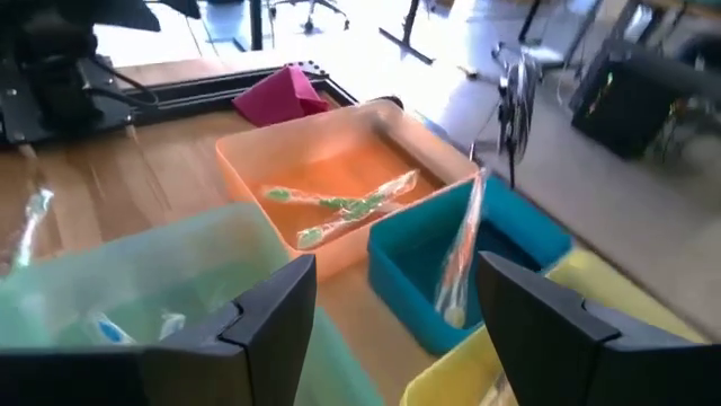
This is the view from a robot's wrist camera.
how far till the fingertips are even with the toothbrush located at x=461, y=254
[cm]
Answer:
23.3 cm or so.
Operator check: the toothbrush located at x=461, y=254 left or right of TCP?
Answer:
Right, no doubt.
